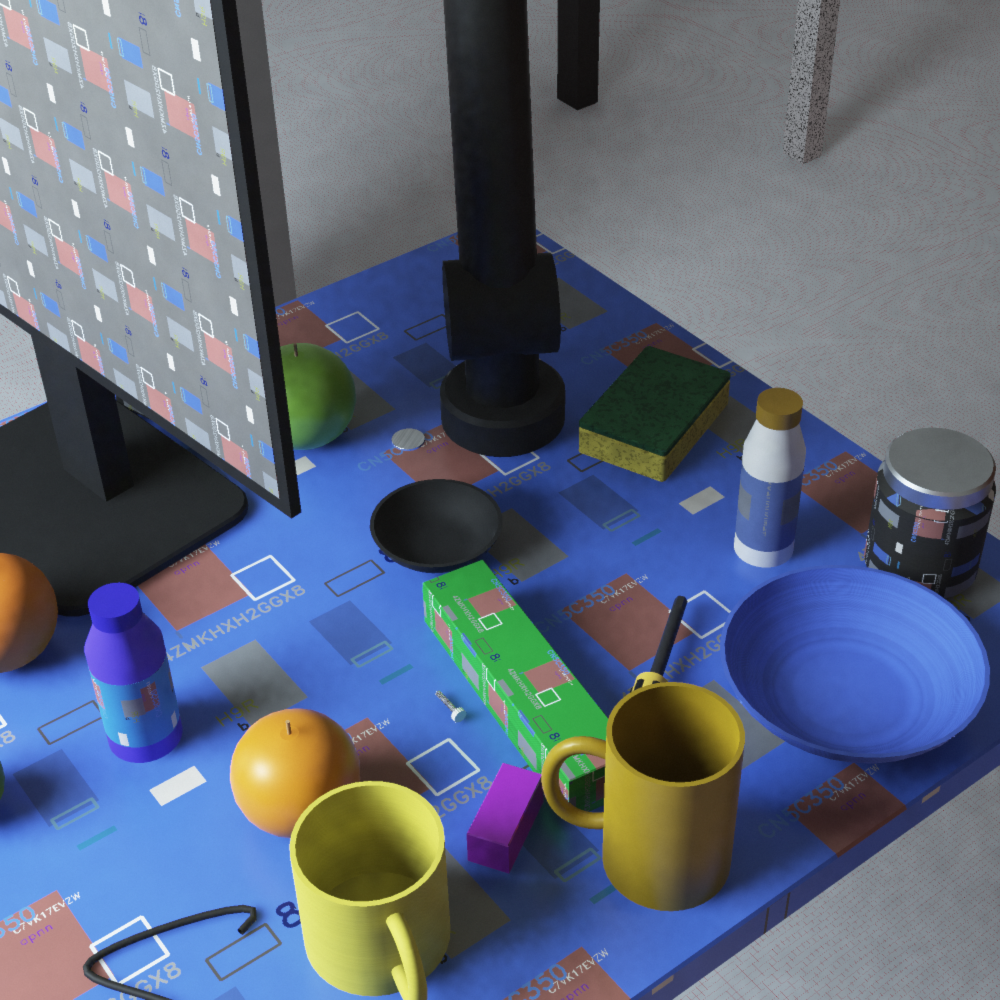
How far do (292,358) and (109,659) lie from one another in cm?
33.2

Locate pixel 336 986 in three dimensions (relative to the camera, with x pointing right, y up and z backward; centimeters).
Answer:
(-9.1, -27.0, -92.8)

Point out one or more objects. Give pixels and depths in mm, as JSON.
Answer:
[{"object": "sponge", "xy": [654, 413], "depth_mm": 1264}]

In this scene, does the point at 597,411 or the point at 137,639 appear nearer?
the point at 137,639

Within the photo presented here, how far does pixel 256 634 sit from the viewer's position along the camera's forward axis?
3.737 ft

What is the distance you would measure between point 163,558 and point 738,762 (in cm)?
47.2

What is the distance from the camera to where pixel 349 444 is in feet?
4.244

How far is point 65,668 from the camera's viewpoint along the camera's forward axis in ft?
3.669

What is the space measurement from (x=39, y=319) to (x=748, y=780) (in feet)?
1.837

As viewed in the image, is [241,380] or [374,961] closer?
[374,961]

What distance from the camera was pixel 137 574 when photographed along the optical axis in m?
1.172

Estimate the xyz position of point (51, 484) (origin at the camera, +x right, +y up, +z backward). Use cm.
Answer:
(-33.5, 1.2, -124.8)

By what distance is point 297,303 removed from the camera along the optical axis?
144.2cm

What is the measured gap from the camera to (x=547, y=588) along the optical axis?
1.168 m

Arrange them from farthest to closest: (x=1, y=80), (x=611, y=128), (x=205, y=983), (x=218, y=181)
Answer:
(x=611, y=128) → (x=1, y=80) → (x=205, y=983) → (x=218, y=181)

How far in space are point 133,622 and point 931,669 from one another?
1.670 ft

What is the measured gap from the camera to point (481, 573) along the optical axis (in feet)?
3.691

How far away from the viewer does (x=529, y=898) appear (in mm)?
971
